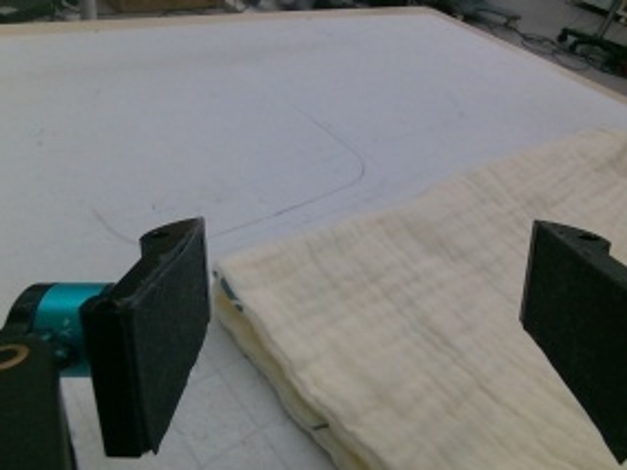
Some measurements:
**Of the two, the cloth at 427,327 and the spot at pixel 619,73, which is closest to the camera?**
the cloth at 427,327

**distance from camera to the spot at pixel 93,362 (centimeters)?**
6.7 cm

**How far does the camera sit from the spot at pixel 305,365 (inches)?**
6.1 in

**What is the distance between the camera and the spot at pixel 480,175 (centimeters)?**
25.6 cm

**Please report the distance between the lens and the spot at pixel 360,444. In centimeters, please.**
14.4 cm

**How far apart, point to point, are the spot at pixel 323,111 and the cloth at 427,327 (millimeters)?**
178 mm

